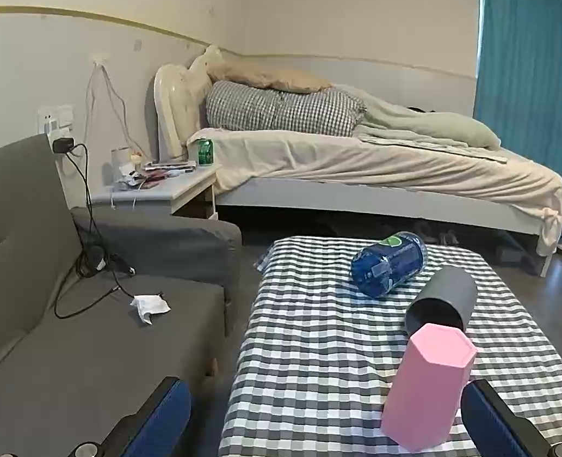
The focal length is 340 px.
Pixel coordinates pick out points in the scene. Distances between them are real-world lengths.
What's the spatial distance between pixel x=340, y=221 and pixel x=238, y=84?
Measured point to point, pixel x=340, y=221 and pixel x=238, y=84 are 103.1 centimeters apart.

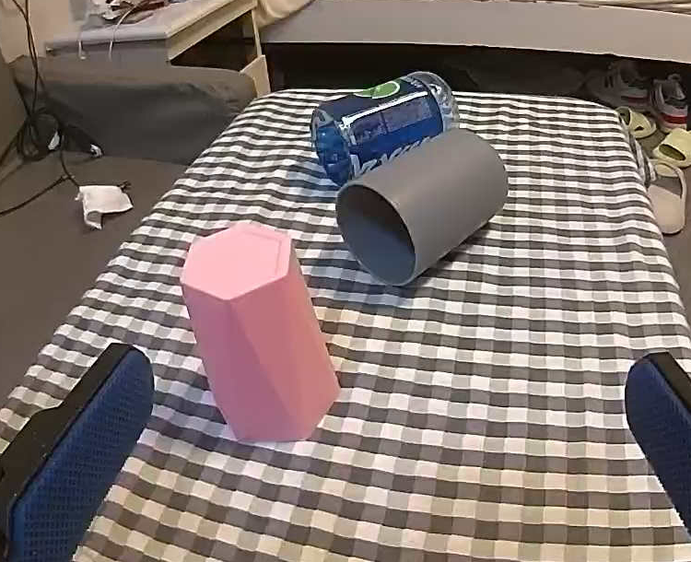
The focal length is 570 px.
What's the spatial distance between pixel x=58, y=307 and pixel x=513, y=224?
Measured point to point, pixel x=58, y=307 and pixel x=513, y=224 are 58.3 centimeters apart.

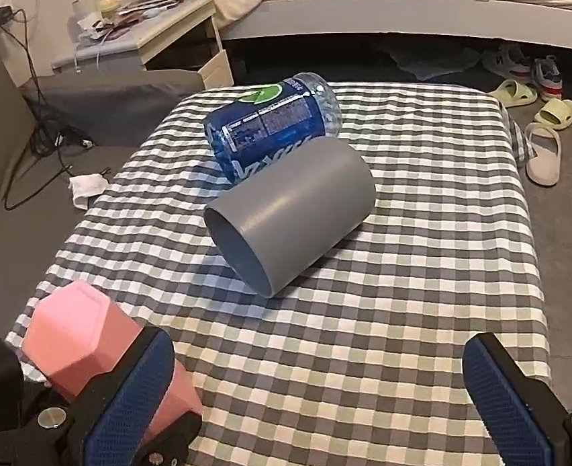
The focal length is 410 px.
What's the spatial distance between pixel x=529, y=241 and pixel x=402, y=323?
Measured point to point, pixel x=529, y=241 and pixel x=402, y=323 are 11.8 centimeters apart.

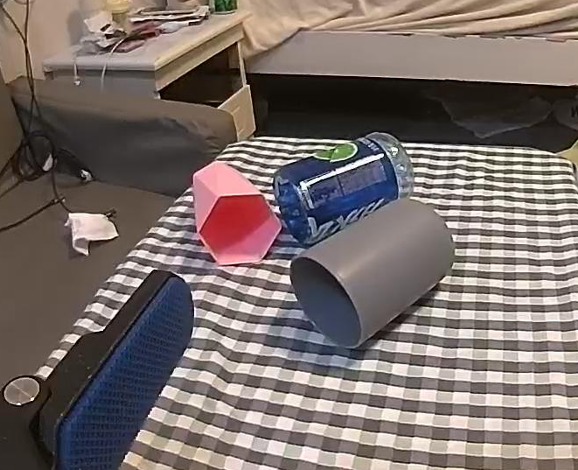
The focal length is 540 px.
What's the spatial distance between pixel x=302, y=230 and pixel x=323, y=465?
Measured point to point, pixel x=302, y=230 and pixel x=323, y=465 are 21.3 centimeters apart.

